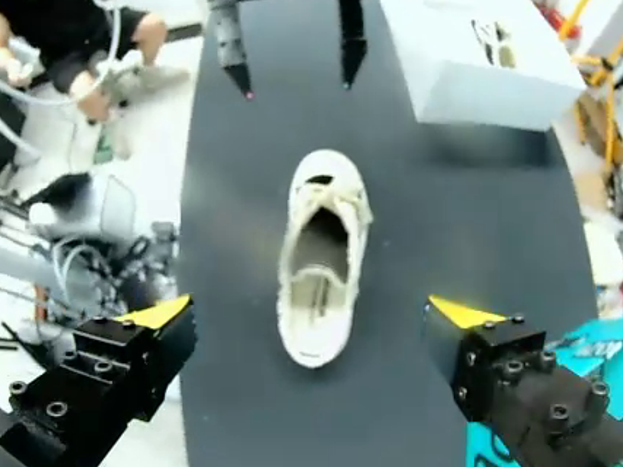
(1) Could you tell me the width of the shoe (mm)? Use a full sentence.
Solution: In reality, the shoe is 81 millimeters wide.
